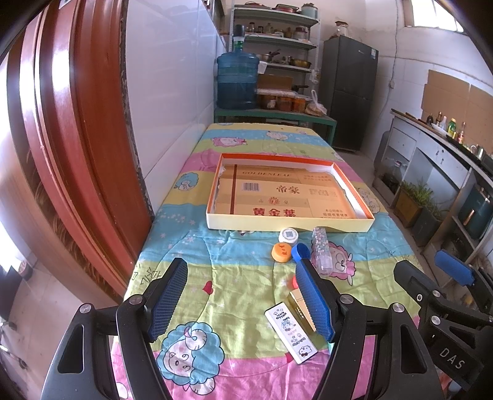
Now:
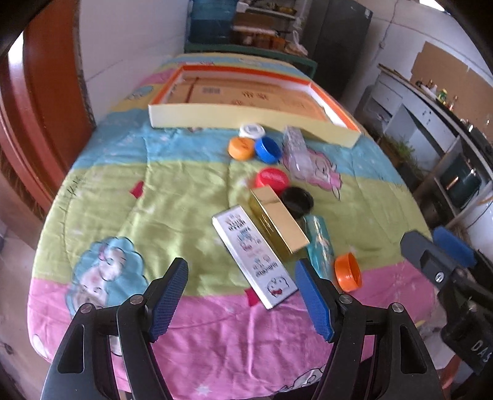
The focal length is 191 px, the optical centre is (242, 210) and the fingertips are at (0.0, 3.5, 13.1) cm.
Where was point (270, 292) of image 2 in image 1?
[300, 354]
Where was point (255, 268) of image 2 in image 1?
[292, 341]
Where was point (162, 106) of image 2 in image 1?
[216, 215]
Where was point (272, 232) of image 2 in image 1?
[303, 318]
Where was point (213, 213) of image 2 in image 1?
[265, 307]
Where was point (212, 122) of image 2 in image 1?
[257, 227]
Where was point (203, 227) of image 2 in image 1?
[258, 316]
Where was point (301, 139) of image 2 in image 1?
[325, 239]
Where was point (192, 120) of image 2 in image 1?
[241, 226]
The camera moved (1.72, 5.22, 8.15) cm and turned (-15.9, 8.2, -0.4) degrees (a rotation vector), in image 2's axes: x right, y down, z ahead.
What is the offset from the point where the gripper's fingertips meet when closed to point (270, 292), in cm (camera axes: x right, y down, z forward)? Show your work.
Match in image 1: (300, 354)
Lens distortion: too large to triangulate
Depth ≈ 11.5 cm
Right of the camera ≈ 1.8 cm
Down from the camera ≈ 5.3 cm
Offset = (right, down, depth) − fingertips = (1.8, 5.3, 11.5) − (0.0, 3.5, 13.1) = (1.8, 1.8, -1.6) cm
Is that point where the fingertips would close? maybe
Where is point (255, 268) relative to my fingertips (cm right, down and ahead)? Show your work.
Match in image 1: (292, 341)
Lens distortion: too large to triangulate
Depth ≈ 12.3 cm
Right of the camera ≈ 0.9 cm
Down from the camera ≈ 3.9 cm
Offset = (right, down, depth) − fingertips = (0.9, 3.9, 12.3) − (0.0, 3.5, 13.1) = (0.9, 0.4, -0.8) cm
Is that point where the fingertips would close? yes
